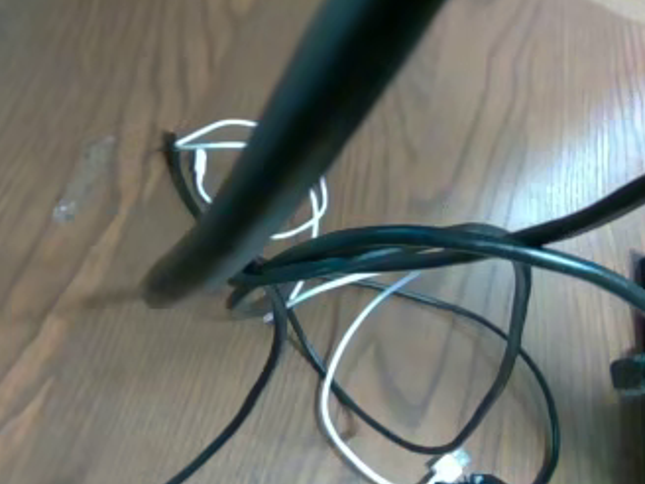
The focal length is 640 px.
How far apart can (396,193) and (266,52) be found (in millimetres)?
166

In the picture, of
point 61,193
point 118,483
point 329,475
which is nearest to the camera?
point 118,483

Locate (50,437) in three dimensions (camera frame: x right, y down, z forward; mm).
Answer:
(-148, 106, 322)

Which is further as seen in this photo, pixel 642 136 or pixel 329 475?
pixel 642 136

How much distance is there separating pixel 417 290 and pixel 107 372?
0.232 m

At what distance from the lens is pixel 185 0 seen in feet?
1.823

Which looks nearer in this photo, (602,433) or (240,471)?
(240,471)

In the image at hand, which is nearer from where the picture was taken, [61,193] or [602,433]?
[61,193]

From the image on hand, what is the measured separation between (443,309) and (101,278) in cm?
24.3

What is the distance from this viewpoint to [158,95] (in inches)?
19.10

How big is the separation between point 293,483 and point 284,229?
17.7 cm

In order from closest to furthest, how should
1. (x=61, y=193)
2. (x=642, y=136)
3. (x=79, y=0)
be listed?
(x=61, y=193) < (x=79, y=0) < (x=642, y=136)

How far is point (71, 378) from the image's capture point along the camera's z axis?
0.344m

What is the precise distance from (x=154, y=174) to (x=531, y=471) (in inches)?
12.64

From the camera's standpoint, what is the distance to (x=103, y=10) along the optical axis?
1.683 feet

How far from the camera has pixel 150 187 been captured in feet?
1.433

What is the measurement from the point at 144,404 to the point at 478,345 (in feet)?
0.796

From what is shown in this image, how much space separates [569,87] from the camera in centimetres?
69.3

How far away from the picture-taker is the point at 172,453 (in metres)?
0.345

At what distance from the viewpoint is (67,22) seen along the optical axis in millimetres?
490

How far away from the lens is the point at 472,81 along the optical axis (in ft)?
2.104

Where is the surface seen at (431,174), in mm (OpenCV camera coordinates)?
(85, -55, 552)

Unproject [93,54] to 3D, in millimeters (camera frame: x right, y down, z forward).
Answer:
(-178, -147, 482)
